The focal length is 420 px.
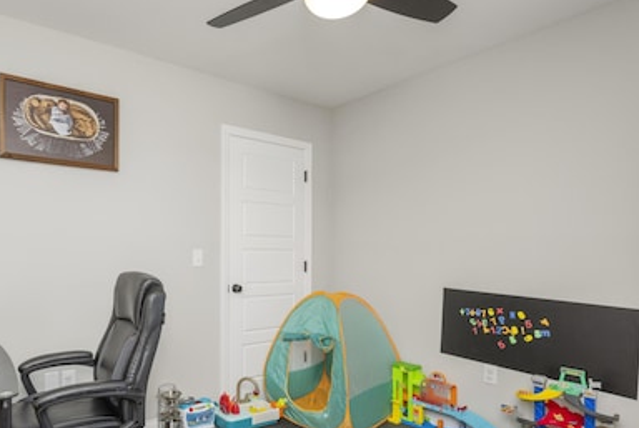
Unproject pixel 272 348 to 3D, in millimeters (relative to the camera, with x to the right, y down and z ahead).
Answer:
(-388, 1060, 3151)

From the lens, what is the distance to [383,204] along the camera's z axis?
3653 millimetres

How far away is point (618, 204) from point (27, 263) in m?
3.30

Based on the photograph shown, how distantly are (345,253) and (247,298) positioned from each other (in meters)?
1.07

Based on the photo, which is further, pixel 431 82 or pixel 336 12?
pixel 431 82

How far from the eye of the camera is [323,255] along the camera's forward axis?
3.90m

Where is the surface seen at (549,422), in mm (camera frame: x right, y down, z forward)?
(1256, 1187, 2541)

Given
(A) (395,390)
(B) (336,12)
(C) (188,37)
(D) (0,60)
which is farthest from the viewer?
(A) (395,390)

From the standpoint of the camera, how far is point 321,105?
3.98m

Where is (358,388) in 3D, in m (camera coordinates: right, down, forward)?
(0.25, 1.23, 2.92)

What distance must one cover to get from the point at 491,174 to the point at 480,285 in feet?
2.47

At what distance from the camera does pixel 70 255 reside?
2297 mm

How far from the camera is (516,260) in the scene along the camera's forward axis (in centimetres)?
293

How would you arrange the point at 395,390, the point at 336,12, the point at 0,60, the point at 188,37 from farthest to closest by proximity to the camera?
1. the point at 395,390
2. the point at 188,37
3. the point at 0,60
4. the point at 336,12

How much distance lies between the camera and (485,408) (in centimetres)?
292

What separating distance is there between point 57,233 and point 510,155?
9.52 ft

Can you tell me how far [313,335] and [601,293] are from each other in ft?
5.59

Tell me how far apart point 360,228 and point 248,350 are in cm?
143

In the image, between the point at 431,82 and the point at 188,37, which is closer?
the point at 188,37

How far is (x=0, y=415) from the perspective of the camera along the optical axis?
3.57 ft

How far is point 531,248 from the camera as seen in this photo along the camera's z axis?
9.45ft

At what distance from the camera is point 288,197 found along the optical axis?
3.61m
